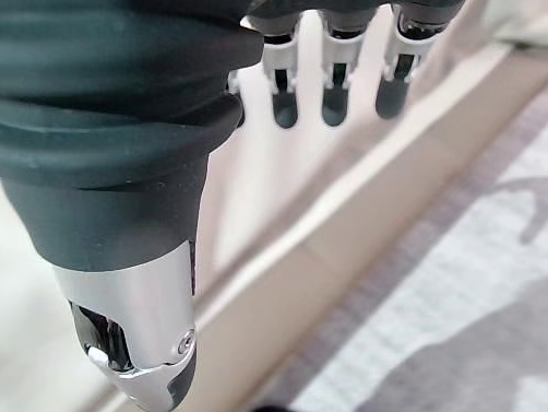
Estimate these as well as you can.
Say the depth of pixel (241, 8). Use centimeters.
approx. 5.9 cm
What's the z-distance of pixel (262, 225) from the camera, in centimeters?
approx. 33.2 cm
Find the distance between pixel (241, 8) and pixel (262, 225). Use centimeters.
approx. 27.8 cm
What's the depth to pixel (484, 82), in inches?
approx. 17.9 in
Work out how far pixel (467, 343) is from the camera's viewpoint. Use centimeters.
approx. 52.2 cm
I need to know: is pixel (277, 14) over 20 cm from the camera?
no
